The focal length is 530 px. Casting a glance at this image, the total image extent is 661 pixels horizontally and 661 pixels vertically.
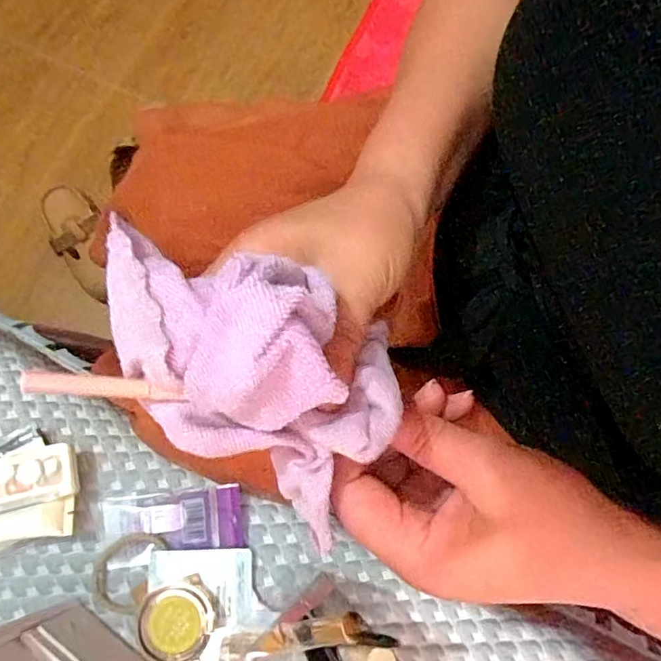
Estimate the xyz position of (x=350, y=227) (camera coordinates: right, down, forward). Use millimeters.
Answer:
(8, -44, 228)

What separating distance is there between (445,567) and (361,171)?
0.584ft

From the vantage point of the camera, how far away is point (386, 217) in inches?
9.27

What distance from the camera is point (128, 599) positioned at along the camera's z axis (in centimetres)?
35.5

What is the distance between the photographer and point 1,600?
1.175 feet

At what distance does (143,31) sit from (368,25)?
18.07 inches

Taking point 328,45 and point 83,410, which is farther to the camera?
point 328,45

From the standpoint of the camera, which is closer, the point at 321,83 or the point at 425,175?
the point at 425,175

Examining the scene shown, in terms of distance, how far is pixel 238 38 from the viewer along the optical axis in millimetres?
1088

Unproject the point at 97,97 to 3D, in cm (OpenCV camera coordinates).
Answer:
(-48.4, -48.1, 110.2)

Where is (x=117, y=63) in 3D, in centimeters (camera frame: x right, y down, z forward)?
(-44.1, -55.3, 110.4)

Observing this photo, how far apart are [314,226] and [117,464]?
0.863 ft

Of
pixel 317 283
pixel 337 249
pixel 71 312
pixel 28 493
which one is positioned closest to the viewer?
pixel 317 283

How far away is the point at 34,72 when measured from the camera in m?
1.06

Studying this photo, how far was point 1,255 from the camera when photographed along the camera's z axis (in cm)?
95.2

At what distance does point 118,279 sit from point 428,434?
0.13 metres

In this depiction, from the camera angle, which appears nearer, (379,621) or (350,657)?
(350,657)

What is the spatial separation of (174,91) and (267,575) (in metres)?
0.96

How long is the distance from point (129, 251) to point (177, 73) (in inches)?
39.57

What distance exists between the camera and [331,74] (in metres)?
1.07

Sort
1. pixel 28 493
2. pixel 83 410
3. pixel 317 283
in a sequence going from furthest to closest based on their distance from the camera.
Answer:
pixel 83 410 > pixel 28 493 > pixel 317 283

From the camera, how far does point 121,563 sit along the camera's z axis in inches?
14.07

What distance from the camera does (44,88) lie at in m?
1.06
